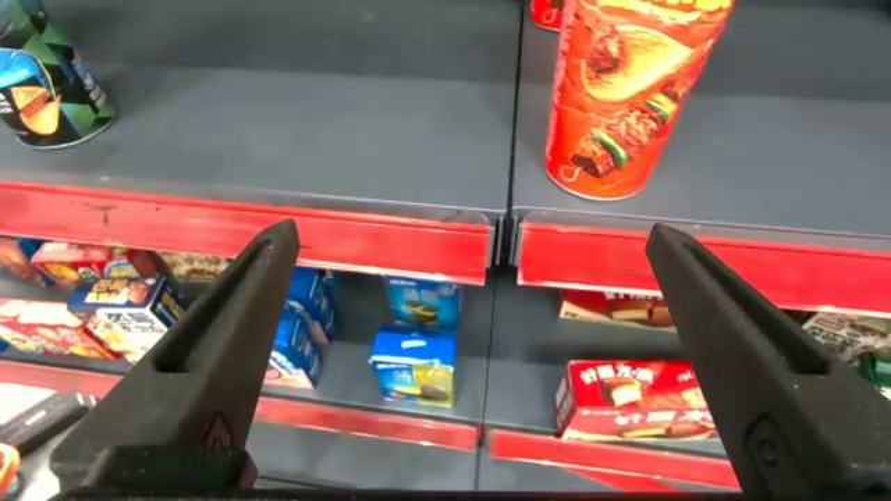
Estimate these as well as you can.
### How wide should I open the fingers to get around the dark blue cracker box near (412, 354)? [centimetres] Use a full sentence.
Side to side, the width of the dark blue cracker box near (412, 354) is about 9.3cm.

